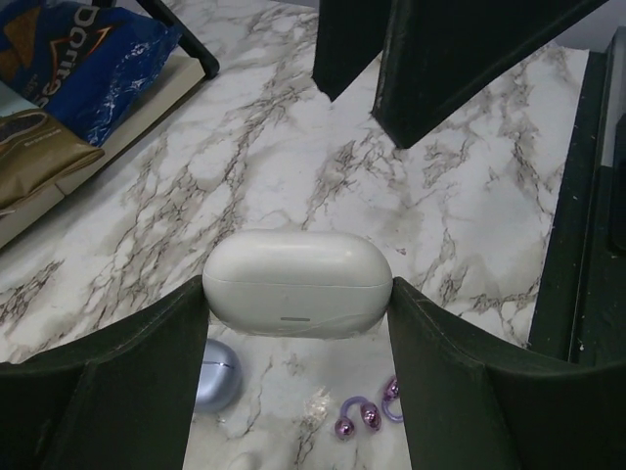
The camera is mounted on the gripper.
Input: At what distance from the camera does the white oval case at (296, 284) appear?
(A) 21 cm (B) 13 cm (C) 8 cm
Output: B
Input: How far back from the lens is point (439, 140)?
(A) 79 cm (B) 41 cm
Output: B
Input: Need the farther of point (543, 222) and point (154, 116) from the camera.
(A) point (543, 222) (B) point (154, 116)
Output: B
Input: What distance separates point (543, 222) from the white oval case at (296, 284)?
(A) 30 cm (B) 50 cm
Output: A
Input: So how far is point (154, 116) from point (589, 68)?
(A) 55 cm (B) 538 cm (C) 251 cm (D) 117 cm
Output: A
